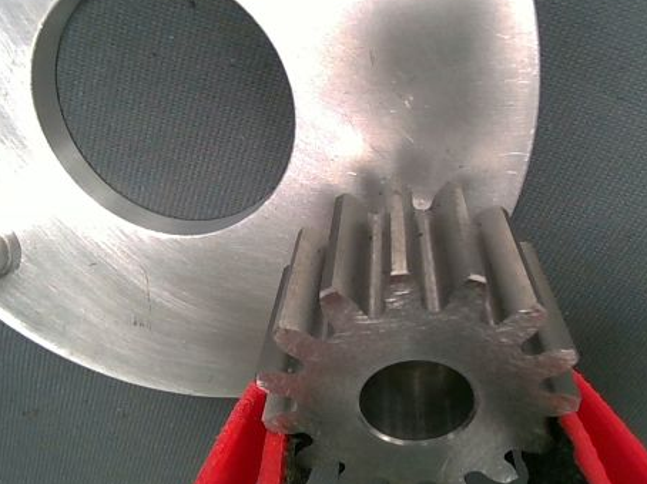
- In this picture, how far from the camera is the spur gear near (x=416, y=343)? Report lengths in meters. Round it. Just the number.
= 0.07
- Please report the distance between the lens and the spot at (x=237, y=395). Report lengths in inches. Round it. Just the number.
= 5
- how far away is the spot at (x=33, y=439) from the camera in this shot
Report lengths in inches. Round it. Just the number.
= 6
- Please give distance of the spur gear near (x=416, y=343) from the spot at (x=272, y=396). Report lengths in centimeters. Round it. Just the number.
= 2
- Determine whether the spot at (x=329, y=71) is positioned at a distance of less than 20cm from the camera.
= Yes.
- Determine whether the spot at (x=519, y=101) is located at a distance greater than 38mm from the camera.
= Yes.
